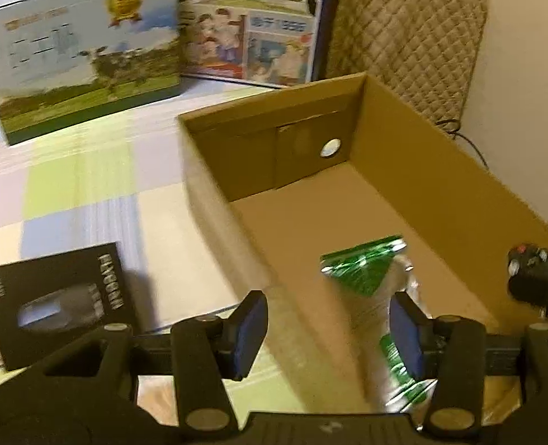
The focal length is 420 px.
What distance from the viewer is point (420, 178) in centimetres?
40.7

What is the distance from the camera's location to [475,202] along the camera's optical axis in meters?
0.348

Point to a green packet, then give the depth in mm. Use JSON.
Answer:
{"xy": [369, 272], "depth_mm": 368}

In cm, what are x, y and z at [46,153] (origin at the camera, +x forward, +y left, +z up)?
(49.4, 30.7, 8.7)

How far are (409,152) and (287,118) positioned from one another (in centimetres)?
12.9

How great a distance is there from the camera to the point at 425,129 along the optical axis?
37.3 cm

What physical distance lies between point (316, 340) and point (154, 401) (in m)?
0.156

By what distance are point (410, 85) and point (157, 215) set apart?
0.602 m

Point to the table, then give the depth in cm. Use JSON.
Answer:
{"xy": [79, 202], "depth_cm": 44.6}

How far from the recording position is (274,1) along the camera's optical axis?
511 millimetres

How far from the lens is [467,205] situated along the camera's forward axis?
1.173 feet

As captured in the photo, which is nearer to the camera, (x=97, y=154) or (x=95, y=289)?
(x=95, y=289)

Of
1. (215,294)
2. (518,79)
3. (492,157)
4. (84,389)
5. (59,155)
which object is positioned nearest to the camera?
(84,389)

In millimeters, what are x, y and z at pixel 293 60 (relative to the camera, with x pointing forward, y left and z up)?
(573, -25, 235)

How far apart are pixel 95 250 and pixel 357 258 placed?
9.15 inches

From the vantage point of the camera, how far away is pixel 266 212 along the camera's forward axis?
0.453 meters

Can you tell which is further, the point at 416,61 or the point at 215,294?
the point at 416,61

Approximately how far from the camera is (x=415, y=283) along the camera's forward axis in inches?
14.95

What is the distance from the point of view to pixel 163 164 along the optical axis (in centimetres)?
49.5
